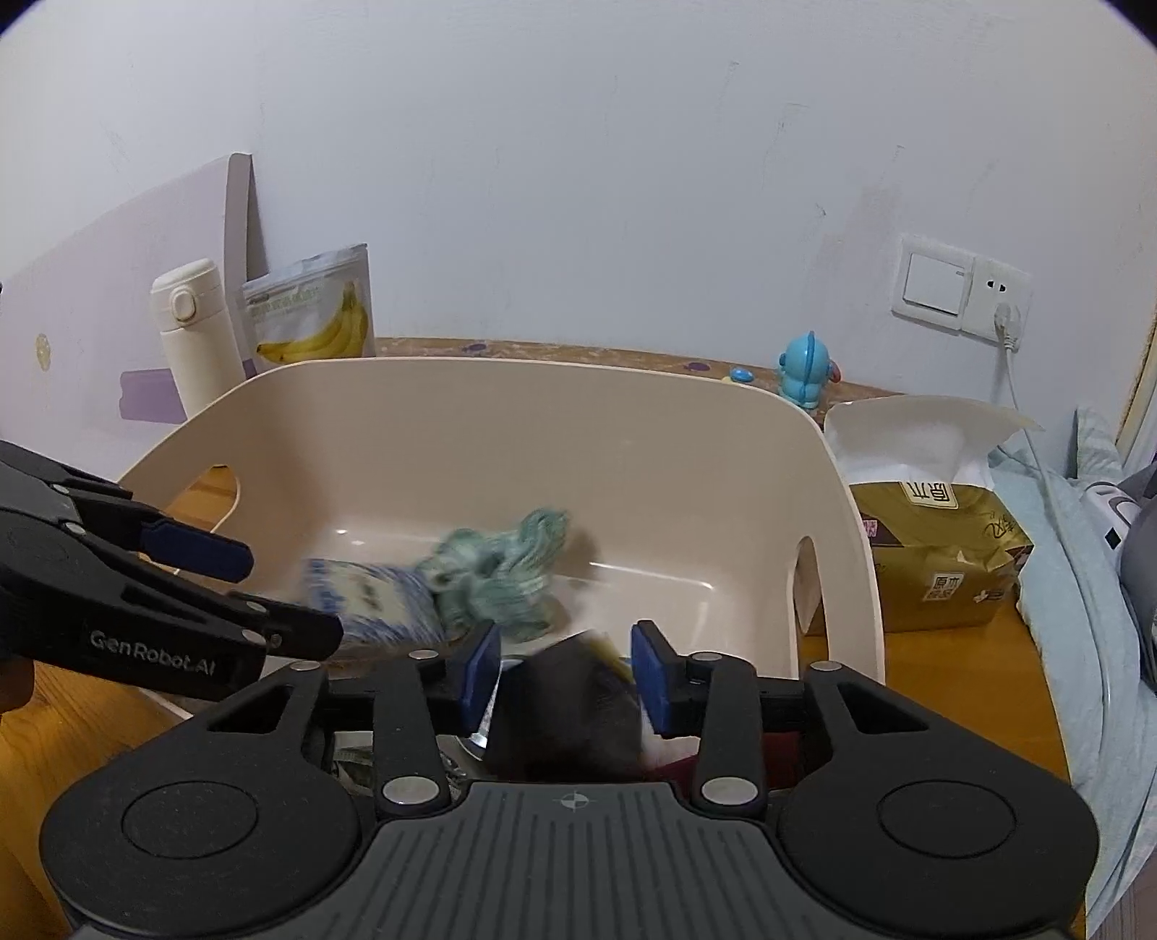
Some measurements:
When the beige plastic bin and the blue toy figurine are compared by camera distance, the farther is the blue toy figurine.
